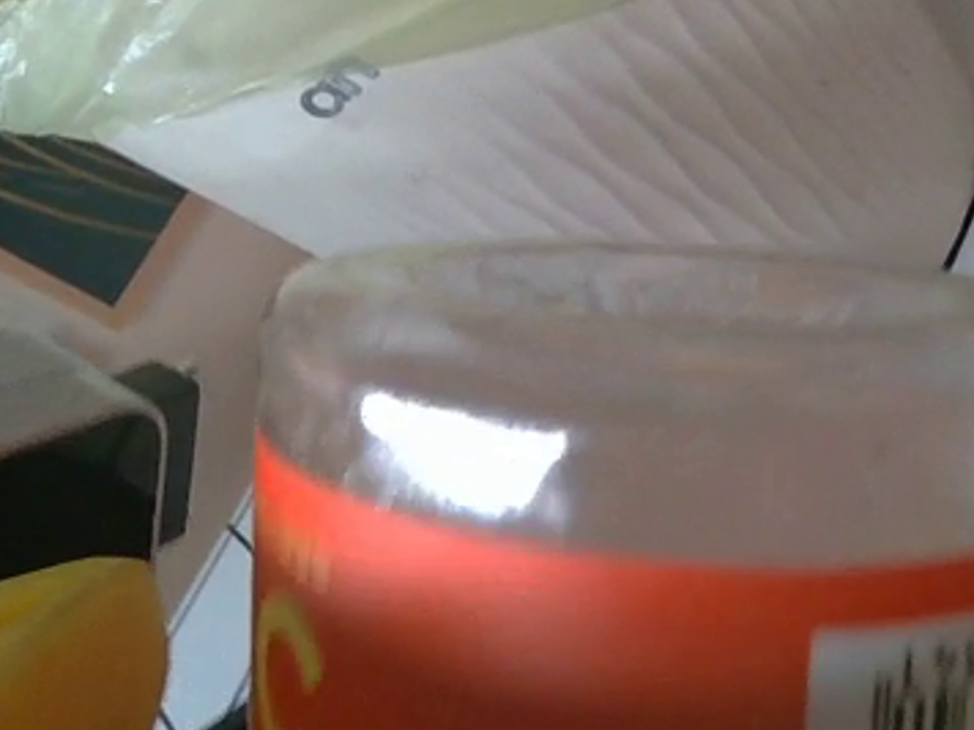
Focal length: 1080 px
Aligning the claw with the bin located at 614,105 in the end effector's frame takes 0.6 cm right and 3.7 cm down.
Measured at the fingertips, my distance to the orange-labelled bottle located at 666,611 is 3.1 cm.
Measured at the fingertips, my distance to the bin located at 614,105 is 22.2 cm.
